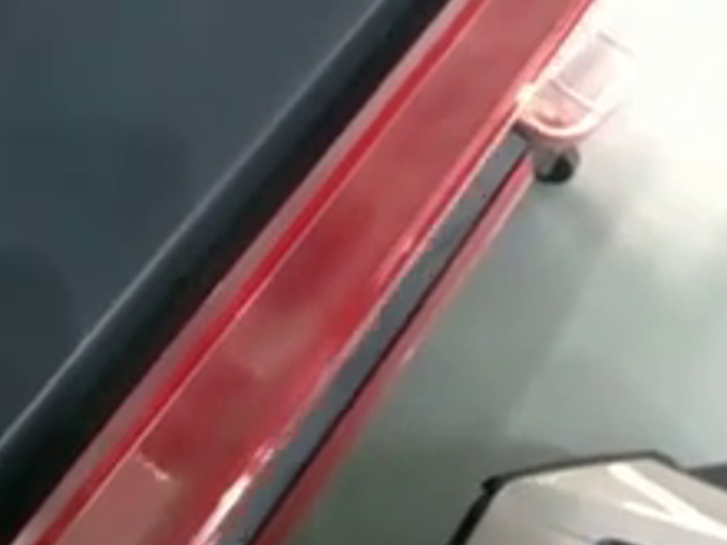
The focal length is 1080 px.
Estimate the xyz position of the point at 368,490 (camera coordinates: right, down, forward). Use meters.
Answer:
(0.002, 0.235, 1.182)

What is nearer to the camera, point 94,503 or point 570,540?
point 94,503

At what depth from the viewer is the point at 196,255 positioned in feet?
0.580

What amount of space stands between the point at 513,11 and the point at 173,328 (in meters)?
0.104

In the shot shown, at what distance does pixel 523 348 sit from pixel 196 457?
113.4cm

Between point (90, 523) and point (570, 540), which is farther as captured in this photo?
point (570, 540)

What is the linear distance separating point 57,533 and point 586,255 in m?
1.247

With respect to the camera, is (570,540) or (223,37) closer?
(223,37)

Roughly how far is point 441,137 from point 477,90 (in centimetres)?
1.5

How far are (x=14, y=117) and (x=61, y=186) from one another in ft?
0.055

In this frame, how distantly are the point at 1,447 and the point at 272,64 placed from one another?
3.31 inches

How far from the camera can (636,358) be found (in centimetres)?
132.6

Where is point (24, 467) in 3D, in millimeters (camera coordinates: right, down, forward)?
(-51, 29, 160)

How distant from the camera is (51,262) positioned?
6.98 inches

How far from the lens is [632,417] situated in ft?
4.251

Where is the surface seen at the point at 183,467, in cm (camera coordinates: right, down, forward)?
(-3.1, 3.3, 18.1)

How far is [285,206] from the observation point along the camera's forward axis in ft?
0.603

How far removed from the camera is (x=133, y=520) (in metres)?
0.174

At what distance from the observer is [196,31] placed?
0.198 meters

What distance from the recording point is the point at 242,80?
0.195 meters

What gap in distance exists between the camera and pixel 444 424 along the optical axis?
1.234 meters
